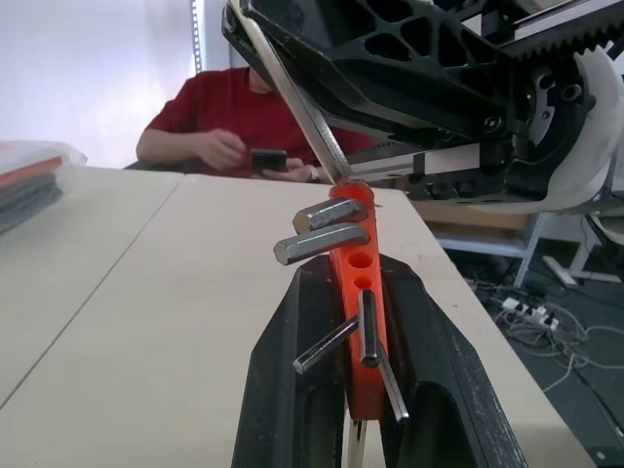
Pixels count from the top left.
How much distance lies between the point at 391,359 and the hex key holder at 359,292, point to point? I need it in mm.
12
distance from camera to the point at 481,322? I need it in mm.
374
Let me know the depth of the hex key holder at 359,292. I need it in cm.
6.9
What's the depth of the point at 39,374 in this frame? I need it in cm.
26.1
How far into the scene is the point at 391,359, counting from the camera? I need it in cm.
6.5
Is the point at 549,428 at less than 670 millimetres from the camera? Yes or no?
Yes.
